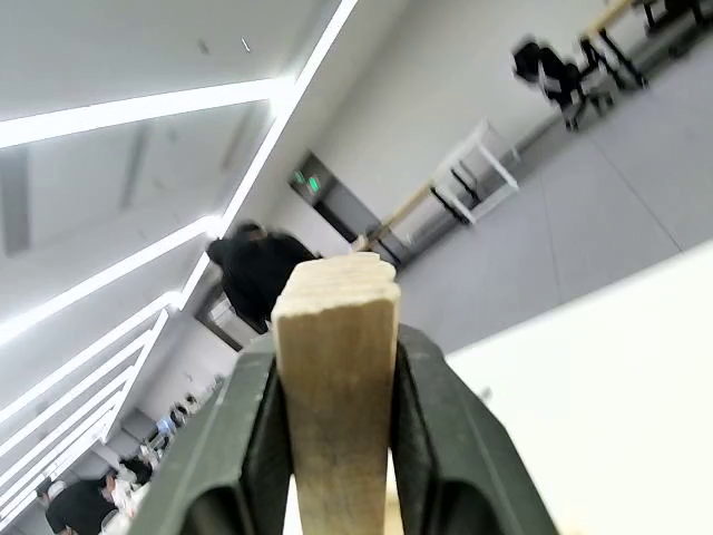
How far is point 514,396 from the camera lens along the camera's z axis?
18.12 inches

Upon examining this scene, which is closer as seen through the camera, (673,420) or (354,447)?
(354,447)

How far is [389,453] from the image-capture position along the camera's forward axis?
0.080m

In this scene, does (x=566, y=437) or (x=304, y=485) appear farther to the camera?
(x=566, y=437)

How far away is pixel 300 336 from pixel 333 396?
1.6cm

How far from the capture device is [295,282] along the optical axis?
7.6 cm

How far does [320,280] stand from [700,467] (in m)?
0.360

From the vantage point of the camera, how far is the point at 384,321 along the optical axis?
2.64 inches

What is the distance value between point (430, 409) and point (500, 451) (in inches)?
0.51

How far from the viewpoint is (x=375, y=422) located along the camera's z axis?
0.075 metres

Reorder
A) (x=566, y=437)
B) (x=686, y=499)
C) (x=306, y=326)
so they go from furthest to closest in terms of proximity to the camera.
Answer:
1. (x=566, y=437)
2. (x=686, y=499)
3. (x=306, y=326)

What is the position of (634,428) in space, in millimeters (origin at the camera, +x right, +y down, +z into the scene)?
(262, 129, 315)

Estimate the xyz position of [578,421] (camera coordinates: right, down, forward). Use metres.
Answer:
(0.240, 0.141, 0.363)

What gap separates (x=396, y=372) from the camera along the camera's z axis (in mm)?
76

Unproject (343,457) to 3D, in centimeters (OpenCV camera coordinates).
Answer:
(-0.3, 3.9, 7.9)

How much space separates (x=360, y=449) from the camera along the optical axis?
78mm

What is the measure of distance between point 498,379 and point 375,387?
0.497 metres

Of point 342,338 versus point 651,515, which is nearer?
point 342,338

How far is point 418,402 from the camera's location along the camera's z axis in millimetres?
63

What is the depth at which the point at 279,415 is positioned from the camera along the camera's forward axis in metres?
0.070

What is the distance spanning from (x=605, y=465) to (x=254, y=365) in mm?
377

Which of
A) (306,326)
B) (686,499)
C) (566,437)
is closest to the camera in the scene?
(306,326)
